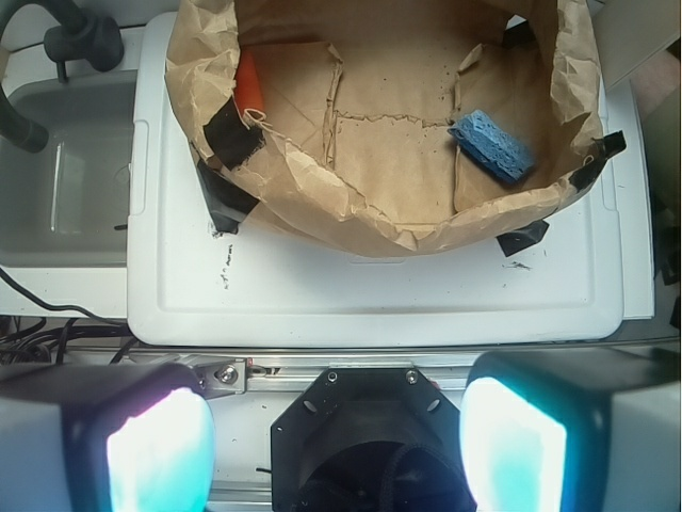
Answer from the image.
1. How far does the camera sit from the surface at (539, 182)? Report lengths in centimeters. Return JSON.
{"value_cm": 26.3}
2. How far does the camera sit from the translucent bin at (63, 182)? Report lengths in centimeters. Return JSON.
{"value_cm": 32.4}
3. How far does the camera sit from the surface at (306, 260)? Report lengths in centimeters. Return JSON.
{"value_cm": 28.9}
4. How far does the camera sit from the surface at (234, 411)? Report lengths in centimeters. Return JSON.
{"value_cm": 28.4}
